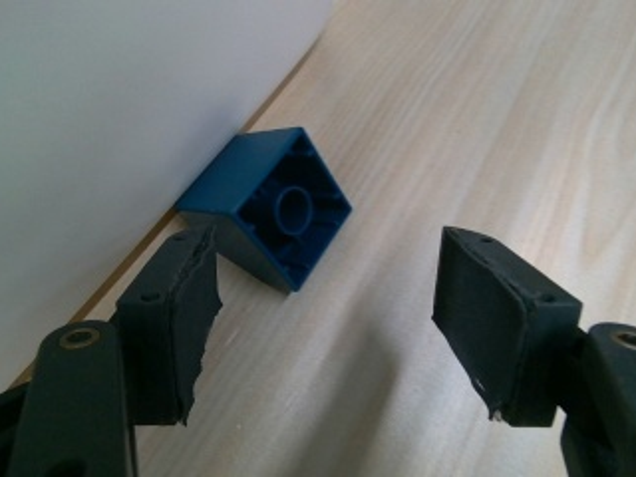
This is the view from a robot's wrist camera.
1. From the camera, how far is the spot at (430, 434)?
115 mm.
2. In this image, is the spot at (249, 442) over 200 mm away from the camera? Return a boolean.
False
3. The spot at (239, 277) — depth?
125 mm.
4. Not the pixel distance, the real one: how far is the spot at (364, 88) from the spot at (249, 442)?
125 mm.
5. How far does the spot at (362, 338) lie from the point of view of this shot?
122 mm.
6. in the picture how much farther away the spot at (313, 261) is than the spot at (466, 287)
22 mm.
